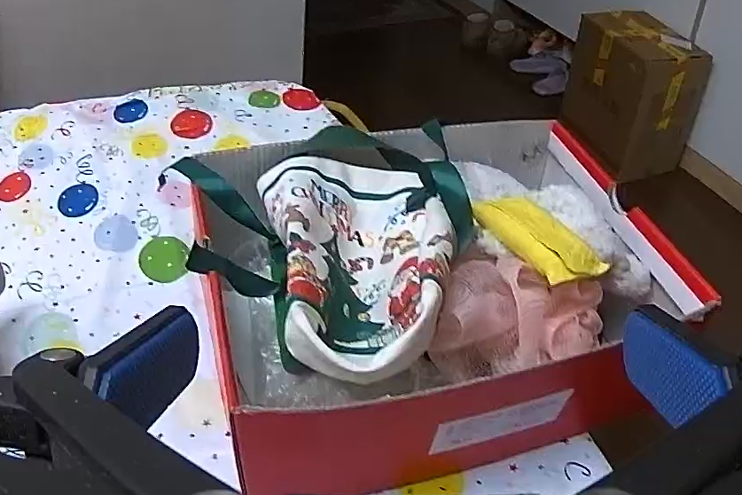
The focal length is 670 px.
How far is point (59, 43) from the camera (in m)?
1.19
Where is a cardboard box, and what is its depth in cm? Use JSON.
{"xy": [637, 80], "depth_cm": 175.0}
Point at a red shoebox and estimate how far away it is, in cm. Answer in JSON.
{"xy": [381, 444], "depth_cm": 29.6}
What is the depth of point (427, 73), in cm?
238.2
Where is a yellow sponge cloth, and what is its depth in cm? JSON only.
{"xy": [524, 228], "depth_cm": 36.7}
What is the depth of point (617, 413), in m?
0.38
